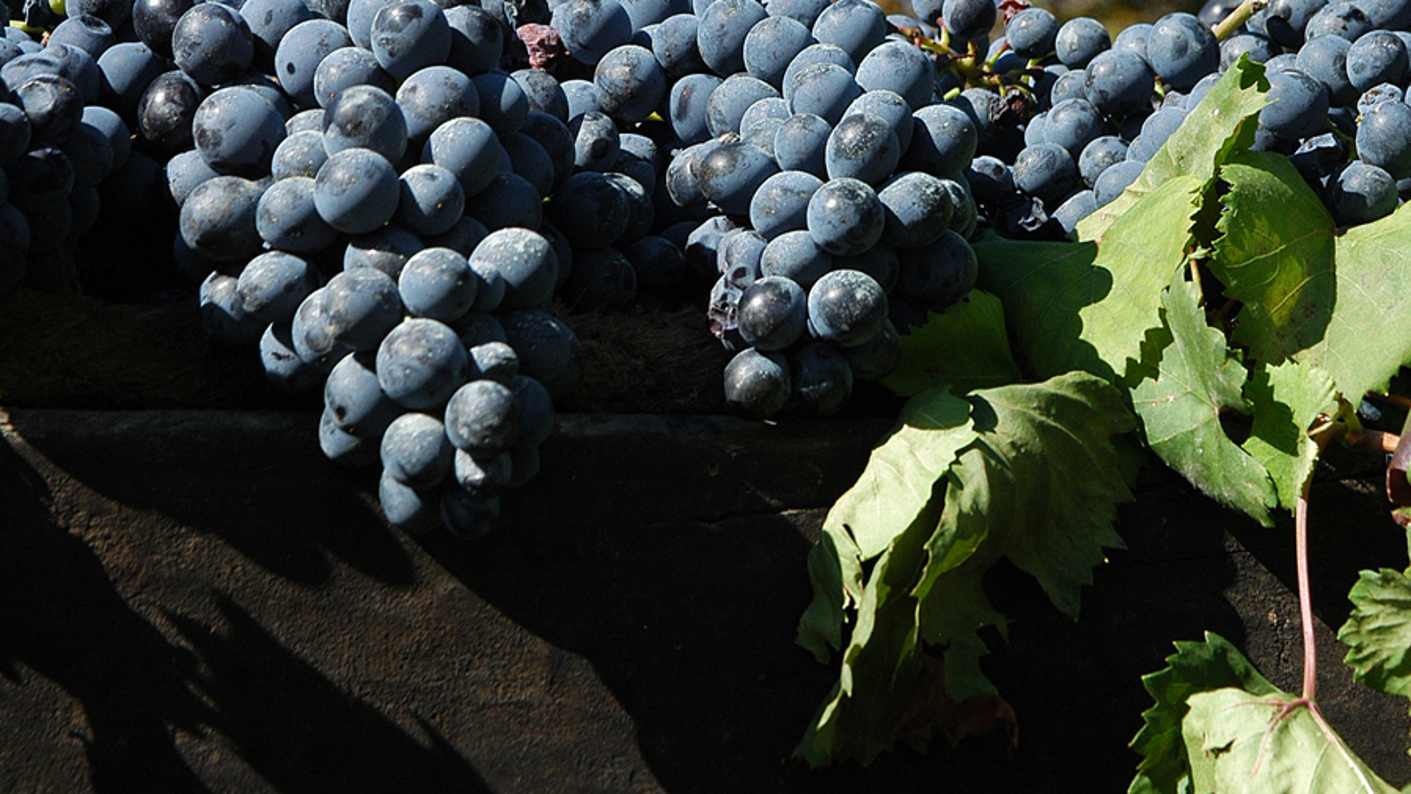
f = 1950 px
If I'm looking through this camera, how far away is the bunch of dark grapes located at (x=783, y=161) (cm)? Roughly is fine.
45 centimetres
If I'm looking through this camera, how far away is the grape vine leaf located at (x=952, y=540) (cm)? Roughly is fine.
42 centimetres
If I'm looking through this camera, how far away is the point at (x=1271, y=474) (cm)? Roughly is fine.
45 centimetres
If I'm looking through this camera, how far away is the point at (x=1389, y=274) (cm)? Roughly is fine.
47 centimetres
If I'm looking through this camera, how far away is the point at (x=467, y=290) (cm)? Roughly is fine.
41 centimetres
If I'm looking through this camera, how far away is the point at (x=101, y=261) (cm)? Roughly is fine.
46 centimetres
